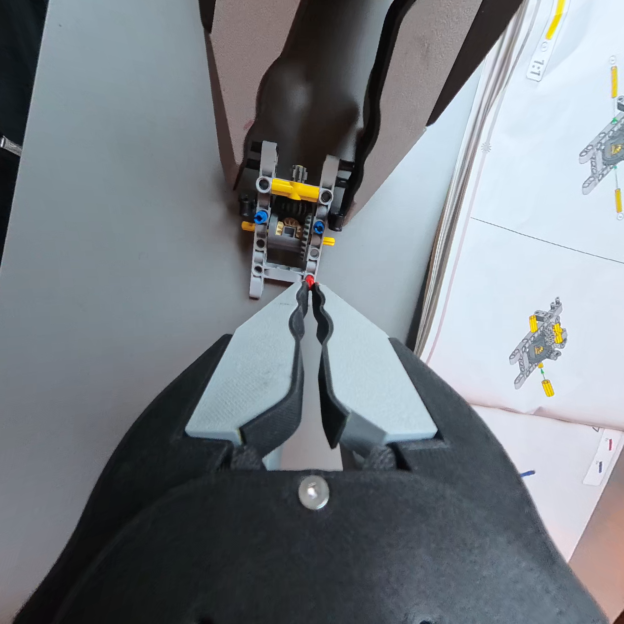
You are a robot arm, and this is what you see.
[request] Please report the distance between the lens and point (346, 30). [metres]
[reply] Looks like 0.147 metres.
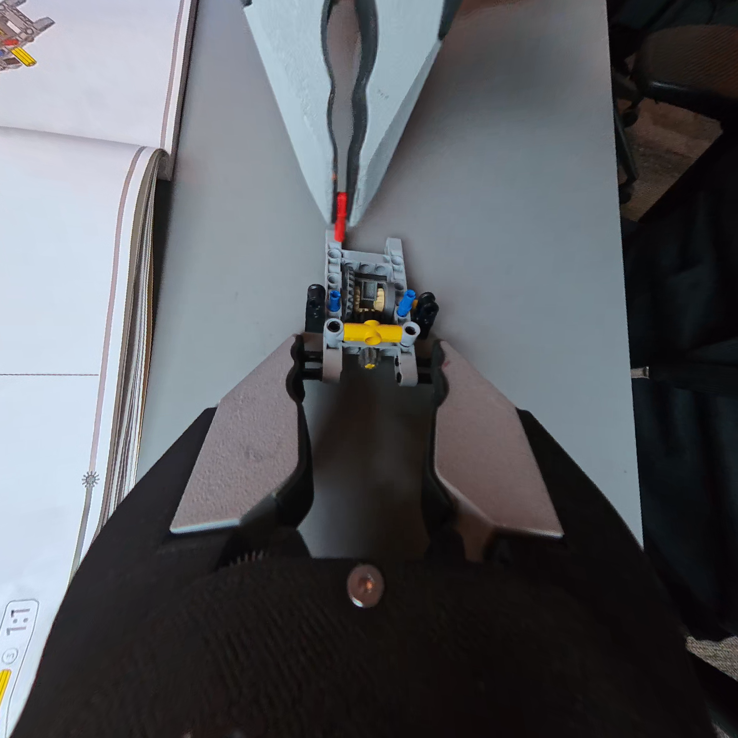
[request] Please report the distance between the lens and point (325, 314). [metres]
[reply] Looks like 0.136 metres.
